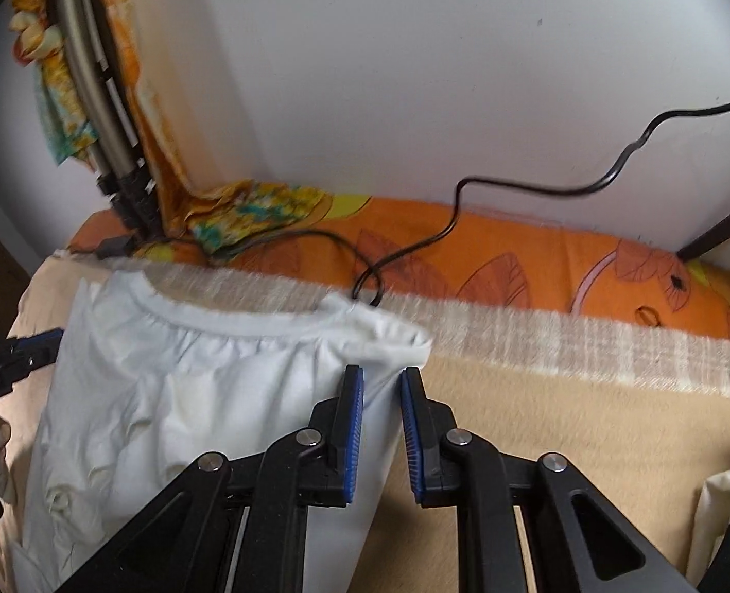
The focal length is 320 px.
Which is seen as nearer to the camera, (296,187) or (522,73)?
(522,73)

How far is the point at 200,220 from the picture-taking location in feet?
0.766

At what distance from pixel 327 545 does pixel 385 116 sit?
9.07 inches

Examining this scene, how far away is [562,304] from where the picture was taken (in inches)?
5.88

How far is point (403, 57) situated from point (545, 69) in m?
0.083

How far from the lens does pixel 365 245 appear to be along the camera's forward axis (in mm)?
198

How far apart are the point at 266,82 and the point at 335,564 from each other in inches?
10.55

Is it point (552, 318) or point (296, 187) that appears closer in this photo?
point (552, 318)

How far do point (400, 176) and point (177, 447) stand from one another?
21.5 centimetres

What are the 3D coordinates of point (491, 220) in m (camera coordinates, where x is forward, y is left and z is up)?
(0.199, -0.085, 0.051)

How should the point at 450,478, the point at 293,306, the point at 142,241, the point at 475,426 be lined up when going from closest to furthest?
the point at 450,478, the point at 475,426, the point at 293,306, the point at 142,241

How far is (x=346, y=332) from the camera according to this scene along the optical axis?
0.487 feet

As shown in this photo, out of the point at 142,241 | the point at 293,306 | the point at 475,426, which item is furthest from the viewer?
the point at 142,241

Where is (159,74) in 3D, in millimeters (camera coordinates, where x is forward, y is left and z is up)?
(162, 160, 171)

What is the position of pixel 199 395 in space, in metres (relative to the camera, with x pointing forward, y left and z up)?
(0.136, 0.081, -0.048)

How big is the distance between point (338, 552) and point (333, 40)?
0.255m

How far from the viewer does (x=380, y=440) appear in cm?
11.5

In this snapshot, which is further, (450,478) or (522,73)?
(522,73)

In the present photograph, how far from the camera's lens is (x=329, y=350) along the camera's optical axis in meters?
0.144

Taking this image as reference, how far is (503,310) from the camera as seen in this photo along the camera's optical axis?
15.1 cm

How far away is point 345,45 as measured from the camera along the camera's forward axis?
5.79 inches

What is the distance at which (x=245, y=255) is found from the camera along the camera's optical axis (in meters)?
0.209

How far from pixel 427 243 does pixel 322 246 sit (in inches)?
2.62
